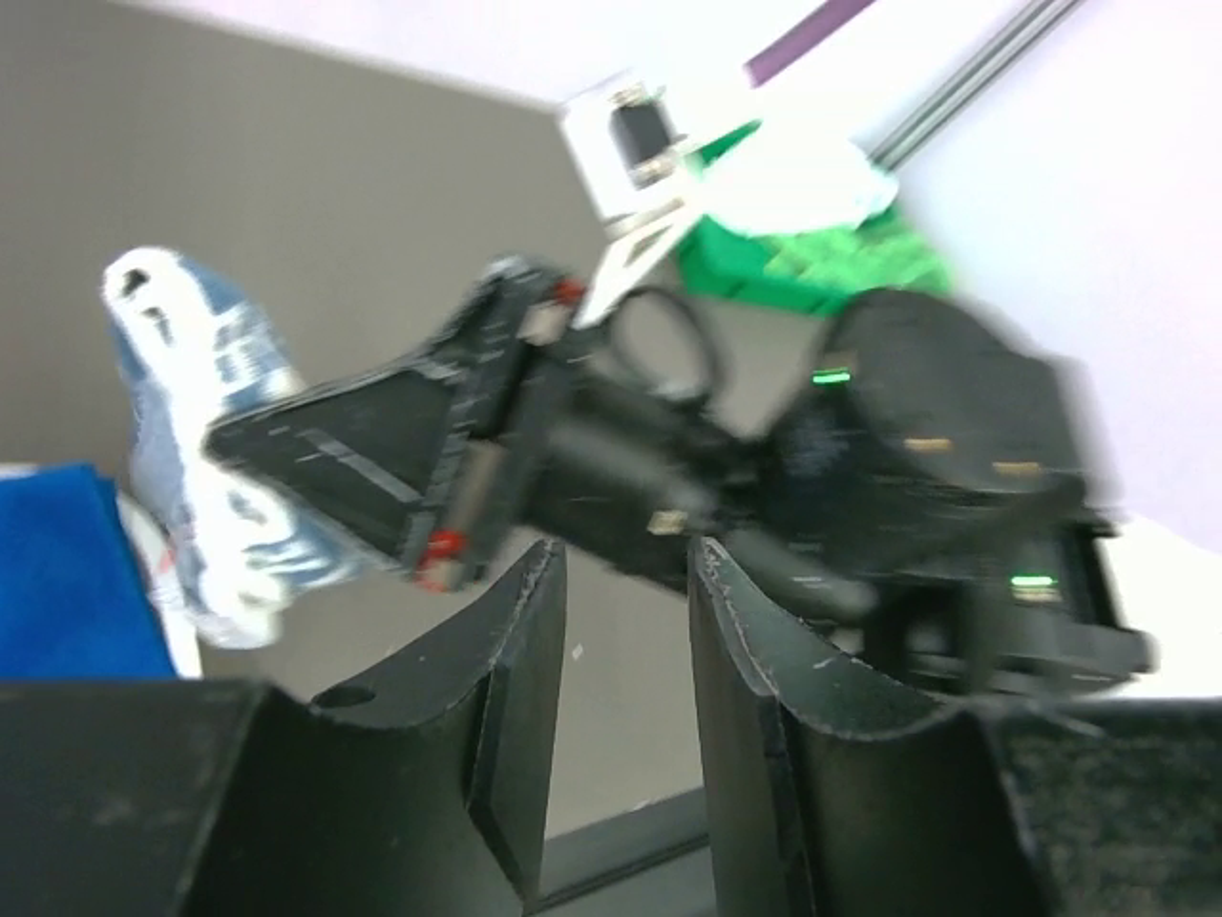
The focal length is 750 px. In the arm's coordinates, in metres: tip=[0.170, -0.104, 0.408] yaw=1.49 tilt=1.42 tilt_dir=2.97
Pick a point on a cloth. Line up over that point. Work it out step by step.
Cloth: at (201, 352)
Spot straight below the gripper: (301, 774)
Error right in the image ≈ -0.093 m
Error up in the image ≈ 0.079 m
Image right, in the arm's axes = (cos(yaw), sin(yaw)) = (cos(1.49), sin(1.49)) = (0.081, 0.997)
Image up, in the arm's axes = (-sin(yaw), cos(yaw)) = (-0.997, 0.081)
Move = error right × image right + error up × image up = -0.093 × (0.081, 0.997) + 0.079 × (-0.997, 0.081) = (-0.086, -0.086) m
Goal = tip + move = (0.170, -0.104) + (-0.086, -0.086) = (0.084, -0.190) m
Length of the move = √((-0.086)² + (-0.086)²) = 0.122 m
Lined up already (within 0.02 m)? 0.122 ≥ 0.02, so no
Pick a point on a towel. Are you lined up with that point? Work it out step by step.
Towel: at (79, 619)
Spot straight below the gripper: (301, 774)
Error right in the image ≈ -0.126 m
Error up in the image ≈ 0.050 m
Image right, in the arm's axes = (cos(yaw), sin(yaw)) = (cos(1.49), sin(1.49)) = (0.081, 0.997)
Image up, in the arm's axes = (-sin(yaw), cos(yaw)) = (-0.997, 0.081)
Move = error right × image right + error up × image up = -0.126 × (0.081, 0.997) + 0.050 × (-0.997, 0.081) = (-0.060, -0.122) m
Goal = tip + move = (0.170, -0.104) + (-0.060, -0.122) = (0.110, -0.226) m
Length of the move = √((-0.060)² + (-0.122)²) = 0.136 m
Lined up (within 0.02 m)? 0.136 ≥ 0.02, so no
